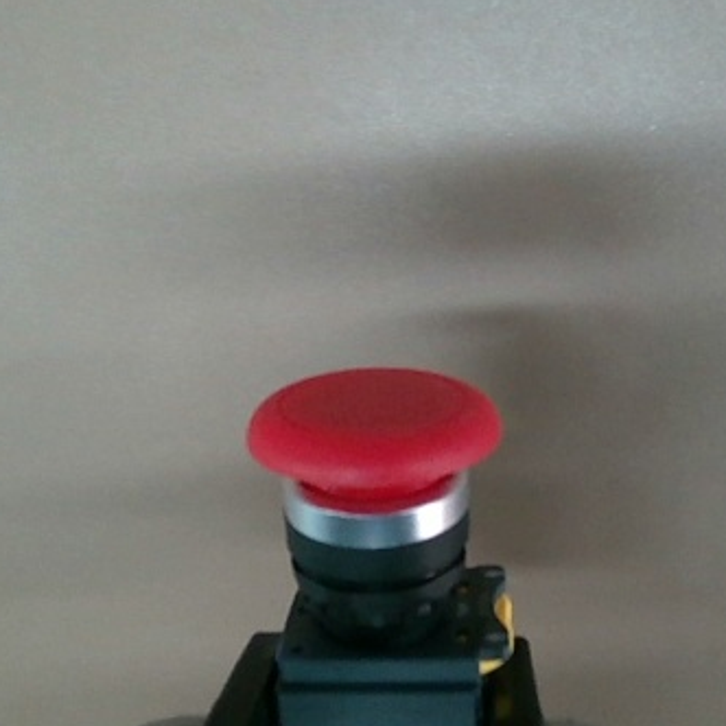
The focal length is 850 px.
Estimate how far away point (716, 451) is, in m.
0.25
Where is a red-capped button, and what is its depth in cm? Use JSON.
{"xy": [372, 440], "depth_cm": 12.4}
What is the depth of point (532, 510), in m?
0.26
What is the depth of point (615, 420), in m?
0.25
